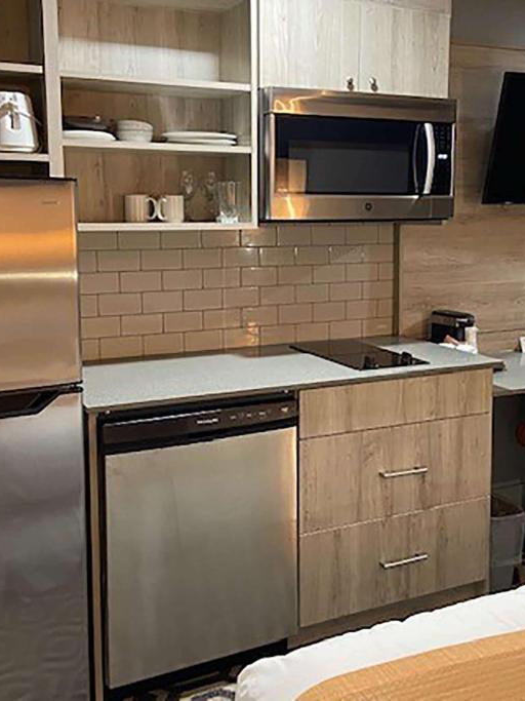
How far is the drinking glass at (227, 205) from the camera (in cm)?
330.3
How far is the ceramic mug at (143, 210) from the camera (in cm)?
317.6
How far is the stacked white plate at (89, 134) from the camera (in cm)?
292.7
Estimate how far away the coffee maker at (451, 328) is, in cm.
386.7
